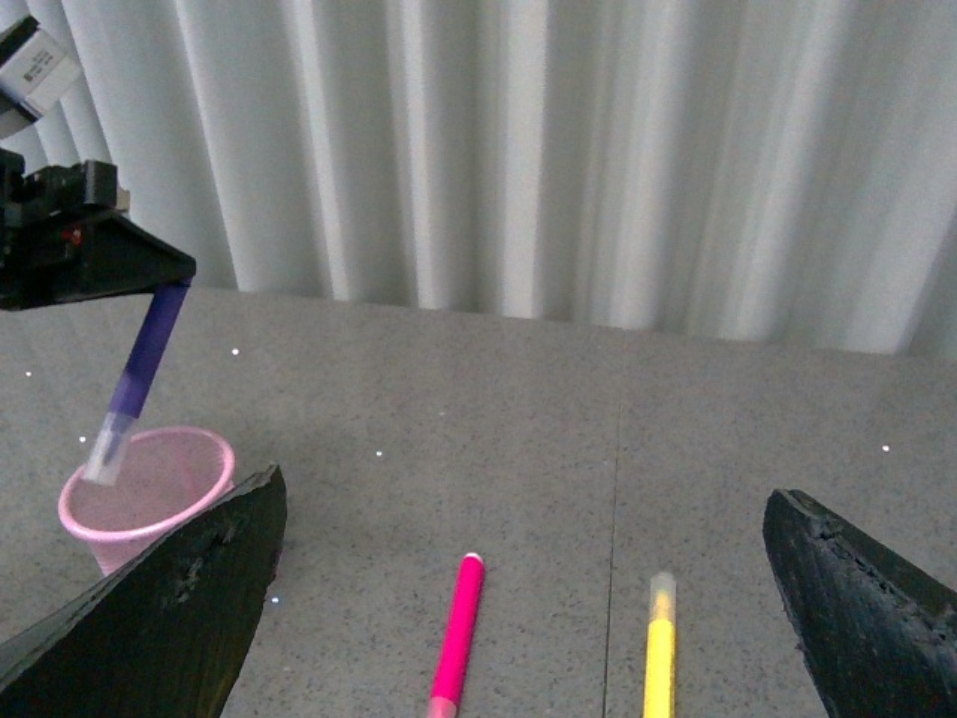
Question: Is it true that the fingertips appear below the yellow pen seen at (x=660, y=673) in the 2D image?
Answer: No.

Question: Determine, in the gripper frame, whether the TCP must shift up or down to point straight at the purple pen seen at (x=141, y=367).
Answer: In gripper coordinates, the vertical direction toward the purple pen seen at (x=141, y=367) is down.

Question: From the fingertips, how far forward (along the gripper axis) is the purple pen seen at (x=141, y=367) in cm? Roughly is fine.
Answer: Moving straight along its axis, the tool tip reaches the level of the purple pen seen at (x=141, y=367) after 20 centimeters.

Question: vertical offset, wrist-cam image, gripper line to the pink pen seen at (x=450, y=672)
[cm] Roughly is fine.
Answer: The up/down offset of the pink pen seen at (x=450, y=672) from the tool axis, in the gripper's frame, is 23 centimeters down.

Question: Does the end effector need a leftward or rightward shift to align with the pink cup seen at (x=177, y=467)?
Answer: In the photo, the pink cup seen at (x=177, y=467) is found to the left of the gripper.

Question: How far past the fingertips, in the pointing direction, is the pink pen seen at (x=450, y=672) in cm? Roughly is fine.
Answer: The approach-axis offset between the TCP and the pink pen seen at (x=450, y=672) is 12 centimeters.

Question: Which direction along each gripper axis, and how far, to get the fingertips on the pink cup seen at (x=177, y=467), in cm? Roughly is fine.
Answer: Measured from the fingertips in the end effector's frame, the pink cup seen at (x=177, y=467) lies 19 centimeters to the left, 17 centimeters down and 21 centimeters forward.

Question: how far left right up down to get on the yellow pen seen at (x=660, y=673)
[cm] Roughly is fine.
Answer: Before approaching the yellow pen seen at (x=660, y=673), the arm must first move 9 centimeters to the right and 23 centimeters down.

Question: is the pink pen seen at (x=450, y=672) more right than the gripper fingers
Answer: no

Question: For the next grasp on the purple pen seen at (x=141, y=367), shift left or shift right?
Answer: With the gripper as reference, the purple pen seen at (x=141, y=367) sits to the left.

